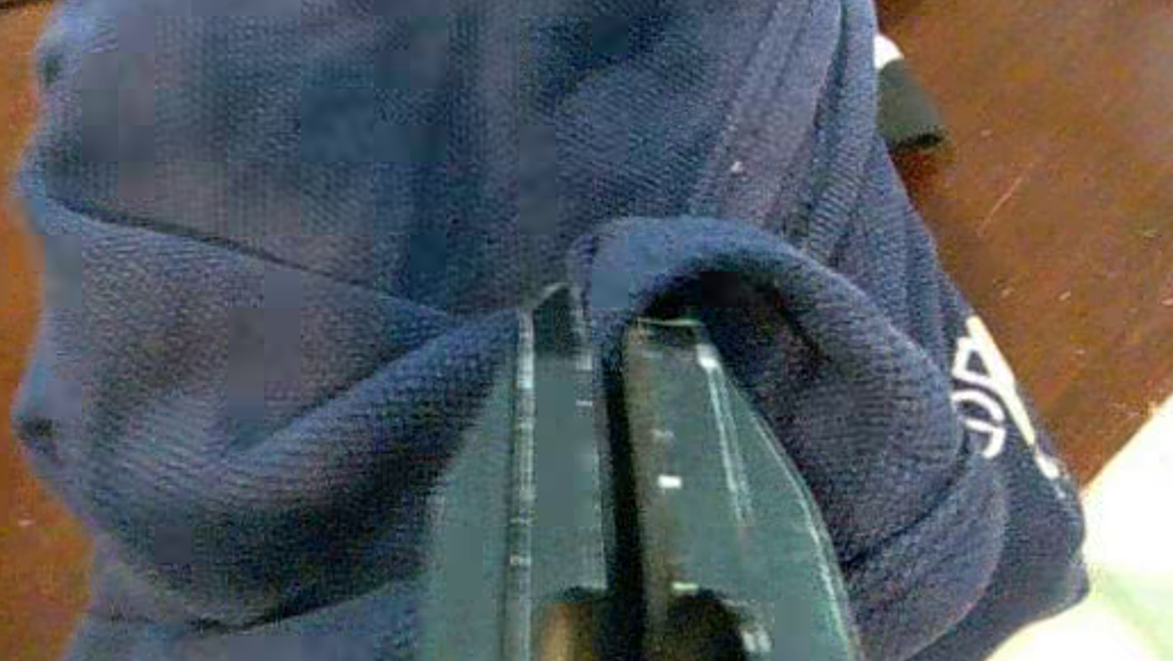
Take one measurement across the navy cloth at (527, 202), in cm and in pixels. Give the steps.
Physical size ≈ 10.8 cm
Edge pixels: (31, 222), (901, 188)
Size in the image = √((901 − 31)² + (222 − 188)²) = 871 px
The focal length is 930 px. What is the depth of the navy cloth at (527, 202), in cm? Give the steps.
Depth = focal length × physical size / size in the image = 930 × 10.8 / 871 = 11.5 cm
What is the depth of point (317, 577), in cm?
10.3
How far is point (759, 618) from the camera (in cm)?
5.7
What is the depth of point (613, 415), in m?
0.080
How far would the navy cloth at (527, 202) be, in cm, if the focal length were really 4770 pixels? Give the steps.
Depth = focal length × physical size / size in the image = 4770 × 10.8 / 871 = 59.1 cm
